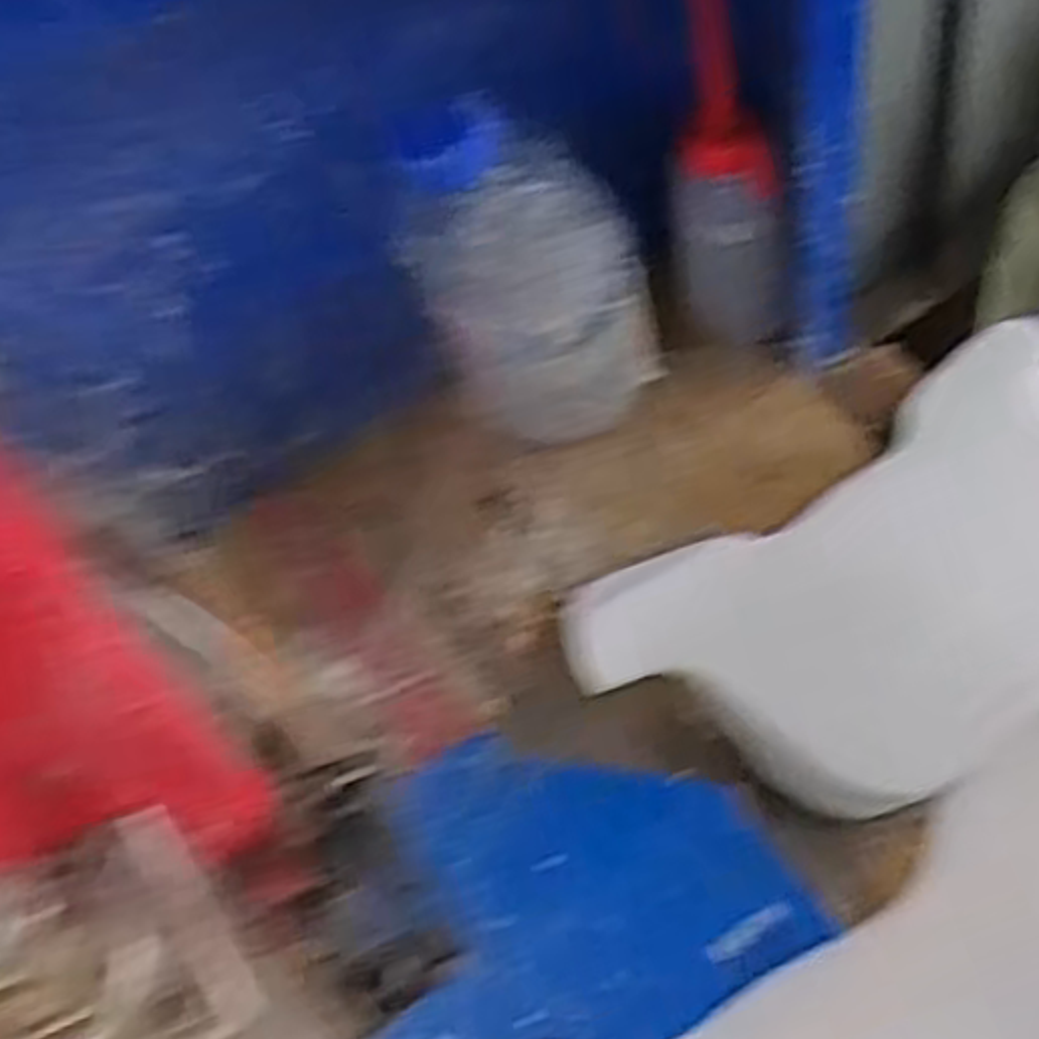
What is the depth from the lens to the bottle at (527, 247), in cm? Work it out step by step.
Opposite edges: (447, 105), (609, 429)
Real size parallel to the image plane ≈ 15.0 cm
Size in pixels = √((609 - 447)² + (429 - 105)²) = 362 px
Focal length ≈ 1340 px
Distance from the camera = focal length × real size / size in pixels = 1340 × 15.0 / 362 = 55.5 cm
